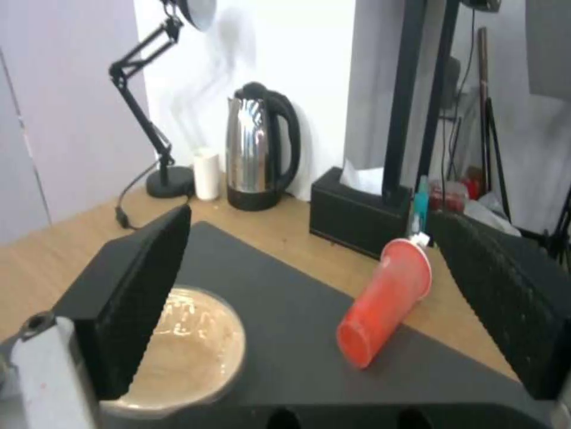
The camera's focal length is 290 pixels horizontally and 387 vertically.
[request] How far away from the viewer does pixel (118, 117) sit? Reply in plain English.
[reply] The distance between the lens and pixel (118, 117) is 108.8 cm.
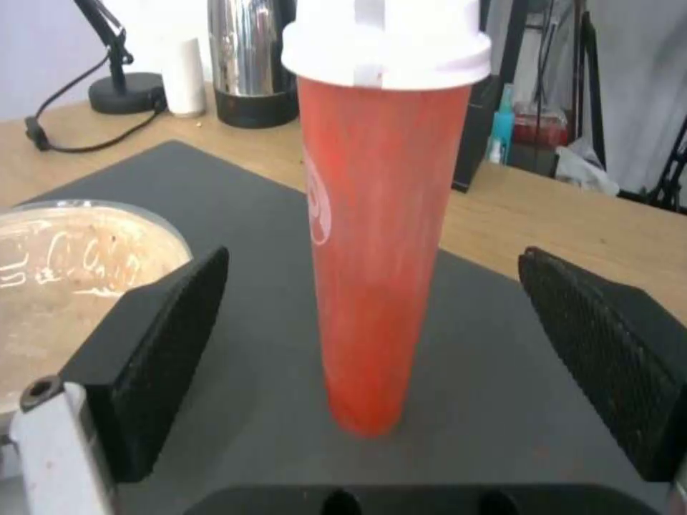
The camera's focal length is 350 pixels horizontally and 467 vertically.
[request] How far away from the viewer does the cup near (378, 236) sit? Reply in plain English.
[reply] The distance between the lens and the cup near (378, 236) is 15.1 cm.
